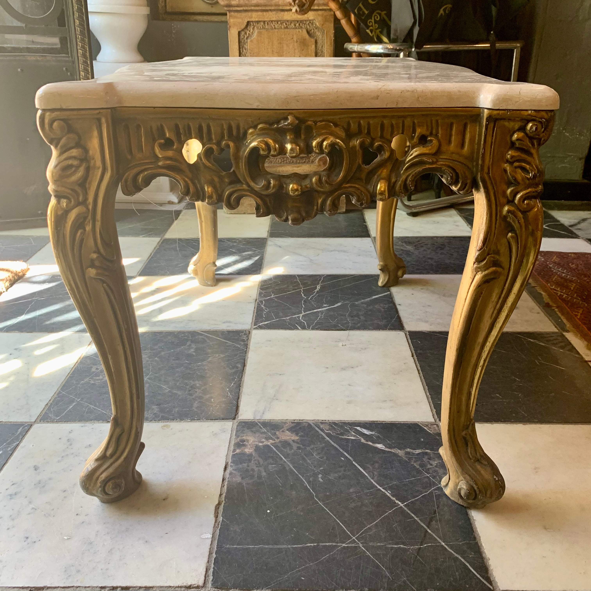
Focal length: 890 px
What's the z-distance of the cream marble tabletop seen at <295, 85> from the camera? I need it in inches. Approx. 41.0 in
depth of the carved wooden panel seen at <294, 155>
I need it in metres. Approx. 1.059 m
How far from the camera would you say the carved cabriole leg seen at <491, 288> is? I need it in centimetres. Approx. 110.0 cm
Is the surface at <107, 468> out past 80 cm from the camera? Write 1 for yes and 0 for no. 1
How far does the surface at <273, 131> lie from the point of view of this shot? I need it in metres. Approx. 1.055 m
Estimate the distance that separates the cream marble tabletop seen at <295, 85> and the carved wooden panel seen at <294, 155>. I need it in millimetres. Approx. 81 mm
